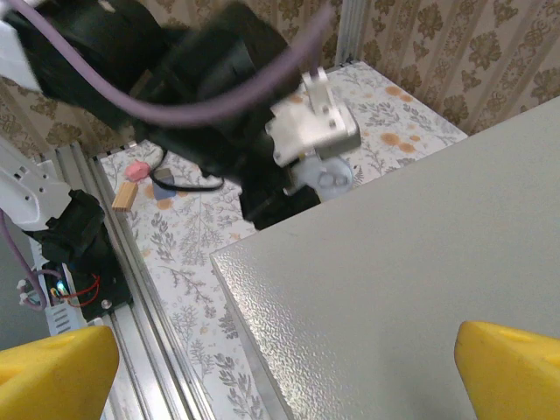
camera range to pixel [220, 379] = 45 cm
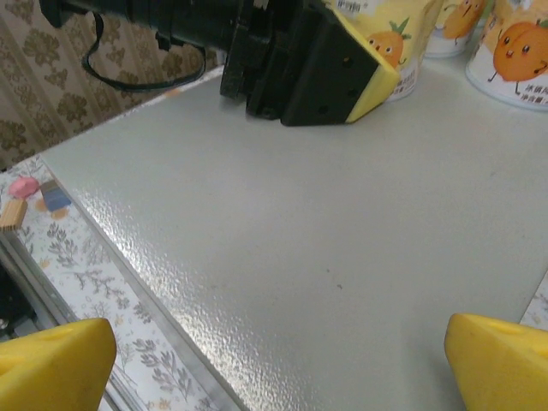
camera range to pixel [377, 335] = 11 cm
